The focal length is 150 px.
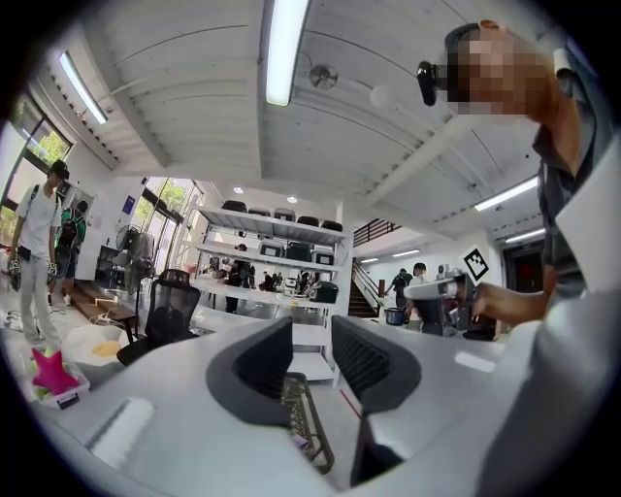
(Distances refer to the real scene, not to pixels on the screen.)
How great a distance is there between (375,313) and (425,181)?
430.1 centimetres

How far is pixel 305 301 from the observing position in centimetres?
151.9

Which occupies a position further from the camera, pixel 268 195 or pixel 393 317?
pixel 268 195

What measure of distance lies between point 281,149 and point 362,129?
1074mm

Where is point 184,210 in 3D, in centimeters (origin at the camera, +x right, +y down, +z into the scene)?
(-565.0, -162.4, 513.1)

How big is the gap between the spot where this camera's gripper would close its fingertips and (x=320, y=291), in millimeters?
1554

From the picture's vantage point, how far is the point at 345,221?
230.4cm

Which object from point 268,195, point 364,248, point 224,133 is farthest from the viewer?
point 268,195

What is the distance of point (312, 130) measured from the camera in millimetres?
1445

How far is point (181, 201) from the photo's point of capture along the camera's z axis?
481.4cm

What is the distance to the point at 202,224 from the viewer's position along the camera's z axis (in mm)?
6283

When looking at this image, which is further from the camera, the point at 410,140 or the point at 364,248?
the point at 364,248

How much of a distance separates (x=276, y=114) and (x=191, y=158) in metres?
1.767

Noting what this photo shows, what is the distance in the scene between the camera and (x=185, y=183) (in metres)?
4.825

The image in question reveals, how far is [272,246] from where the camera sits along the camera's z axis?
171.5 centimetres

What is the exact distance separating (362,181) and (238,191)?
6589 millimetres

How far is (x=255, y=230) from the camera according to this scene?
2014mm

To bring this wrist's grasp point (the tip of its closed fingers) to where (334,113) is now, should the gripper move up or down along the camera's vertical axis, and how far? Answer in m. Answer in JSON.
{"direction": "up", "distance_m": 1.454}

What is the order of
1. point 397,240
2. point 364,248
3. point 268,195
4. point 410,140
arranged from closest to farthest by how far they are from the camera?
1. point 410,140
2. point 397,240
3. point 364,248
4. point 268,195

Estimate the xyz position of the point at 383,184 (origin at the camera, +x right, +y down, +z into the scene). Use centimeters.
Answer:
(112.0, -97.7, 206.7)

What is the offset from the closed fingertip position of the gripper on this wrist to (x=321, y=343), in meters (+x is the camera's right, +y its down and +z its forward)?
(0.089, 0.987, 1.293)

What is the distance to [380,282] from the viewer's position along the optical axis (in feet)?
14.818

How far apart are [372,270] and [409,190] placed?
192.11 inches

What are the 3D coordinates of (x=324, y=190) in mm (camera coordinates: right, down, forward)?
(205, -971, 2422)

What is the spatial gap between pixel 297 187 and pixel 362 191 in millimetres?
1173

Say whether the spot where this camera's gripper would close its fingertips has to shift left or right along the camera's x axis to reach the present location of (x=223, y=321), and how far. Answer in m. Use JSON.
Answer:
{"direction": "left", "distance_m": 1.014}

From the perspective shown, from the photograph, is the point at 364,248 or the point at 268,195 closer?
the point at 364,248
